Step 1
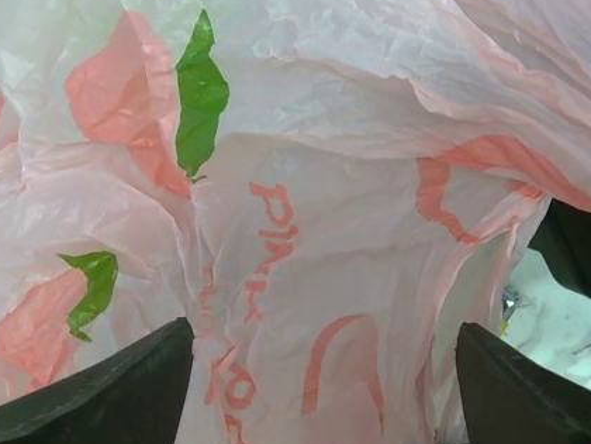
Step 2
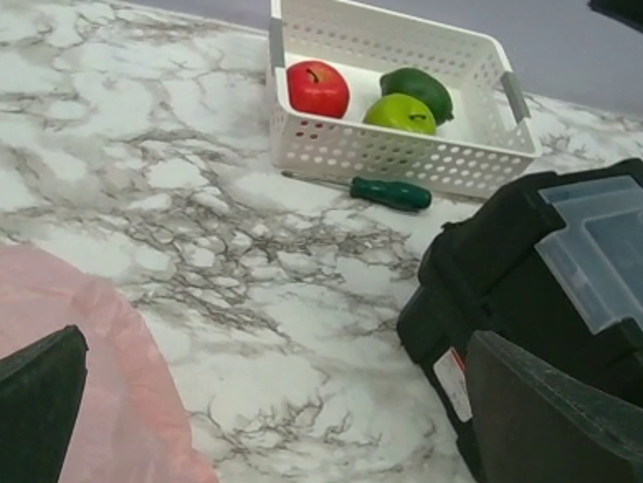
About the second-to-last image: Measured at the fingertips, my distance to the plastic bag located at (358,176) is 0.05 m.
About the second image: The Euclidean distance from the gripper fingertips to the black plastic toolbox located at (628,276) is 0.35 m.
